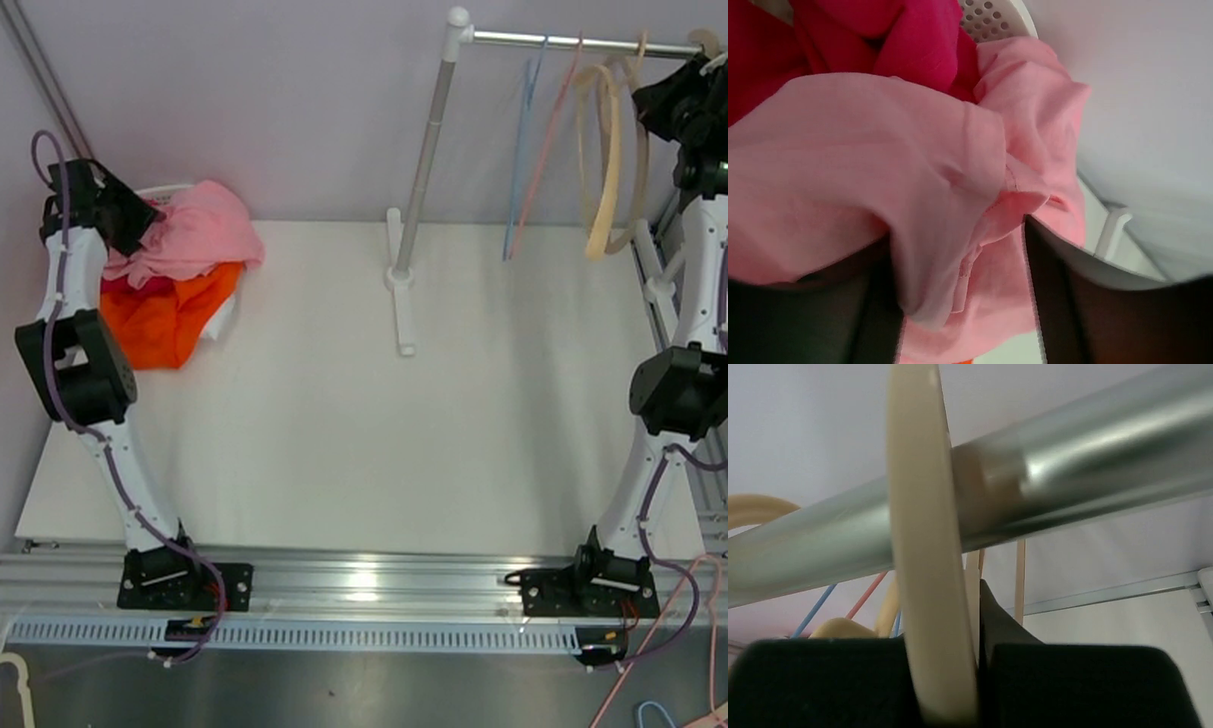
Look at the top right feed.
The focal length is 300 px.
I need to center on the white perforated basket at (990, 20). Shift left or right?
right
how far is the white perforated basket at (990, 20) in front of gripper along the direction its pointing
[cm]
around 19.7 cm
